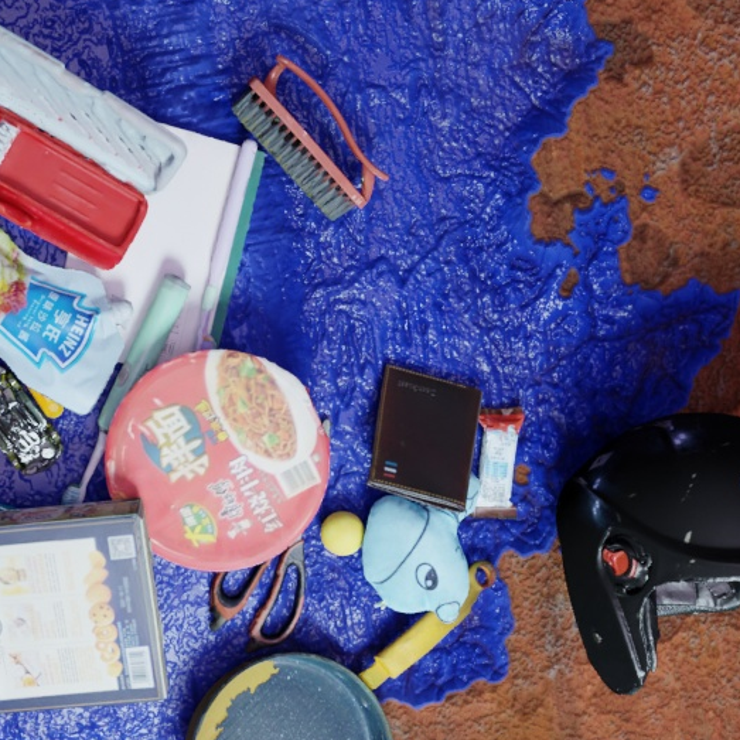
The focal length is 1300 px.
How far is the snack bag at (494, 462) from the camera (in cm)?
120.0
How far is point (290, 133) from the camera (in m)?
1.081
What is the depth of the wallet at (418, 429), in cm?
116.4
